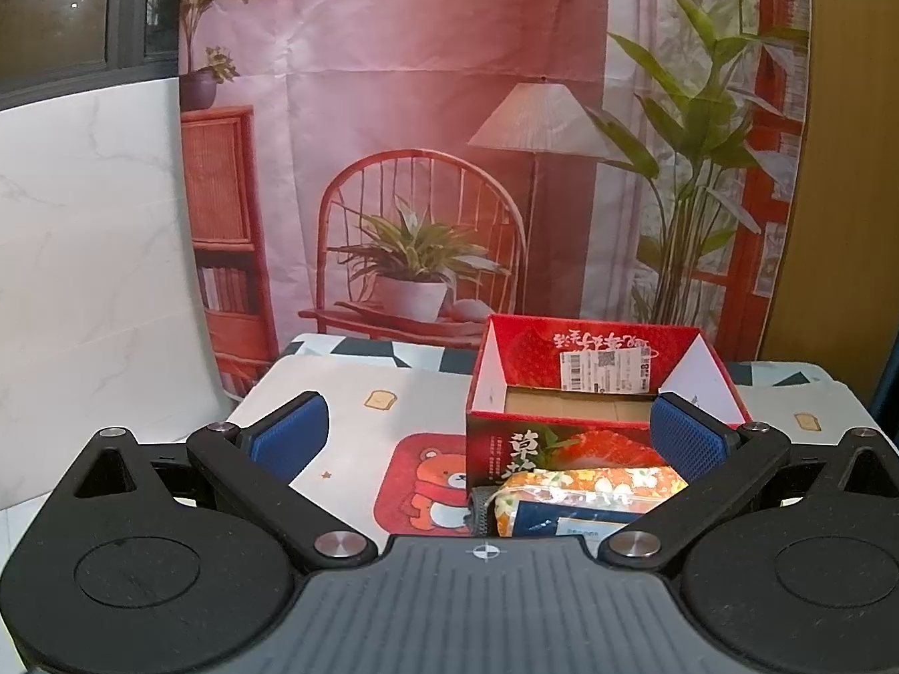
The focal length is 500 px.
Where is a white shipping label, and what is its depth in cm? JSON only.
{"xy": [598, 371], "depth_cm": 69.0}
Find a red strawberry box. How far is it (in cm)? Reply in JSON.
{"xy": [561, 393], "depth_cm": 70.6}
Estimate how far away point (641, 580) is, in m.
0.052
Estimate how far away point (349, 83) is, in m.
0.835
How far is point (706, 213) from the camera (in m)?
0.840
